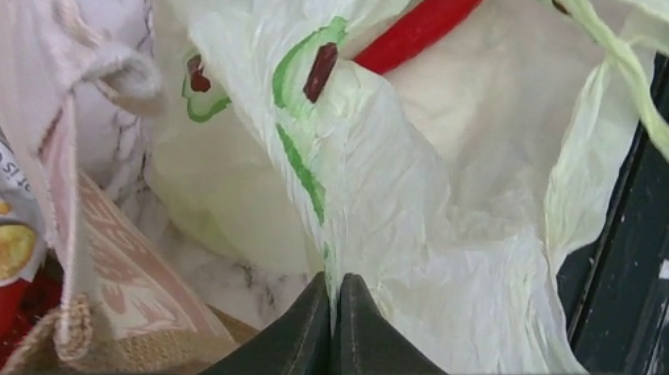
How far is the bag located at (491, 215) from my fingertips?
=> 260 millimetres.
